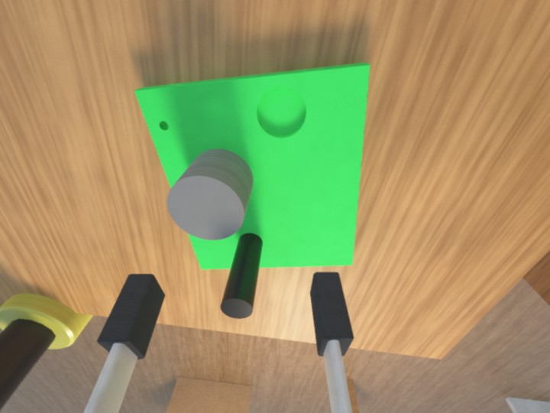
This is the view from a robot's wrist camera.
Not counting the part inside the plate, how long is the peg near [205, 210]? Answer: 0.041 meters
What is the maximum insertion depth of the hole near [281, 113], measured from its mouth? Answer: 0.005 meters
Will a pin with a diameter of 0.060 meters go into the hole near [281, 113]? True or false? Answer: false
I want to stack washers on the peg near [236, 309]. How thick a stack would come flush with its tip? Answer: 0.064 meters
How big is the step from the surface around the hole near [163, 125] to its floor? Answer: 0.004 meters
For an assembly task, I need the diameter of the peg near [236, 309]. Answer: 0.021 meters
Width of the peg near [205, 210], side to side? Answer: 0.046 meters
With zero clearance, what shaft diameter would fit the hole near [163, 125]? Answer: 0.006 meters
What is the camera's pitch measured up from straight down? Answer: 34°
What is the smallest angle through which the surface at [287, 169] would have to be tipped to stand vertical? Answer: 90°
